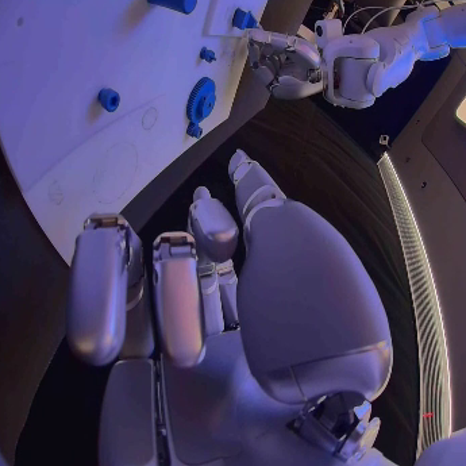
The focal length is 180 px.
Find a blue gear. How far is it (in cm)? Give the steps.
Location: (200, 104)
Opposite edges: (191, 122), (211, 81)
Size in pixels = √((211 - 191)² + (122 - 81)²) = 46 px
Actual size ≈ 6.0 cm
Depth = focal length × actual size / size in pixels = 180 × 6.0 / 46 = 23.5 cm
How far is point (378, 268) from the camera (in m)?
1.14
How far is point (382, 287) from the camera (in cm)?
105.4
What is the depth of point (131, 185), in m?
0.20
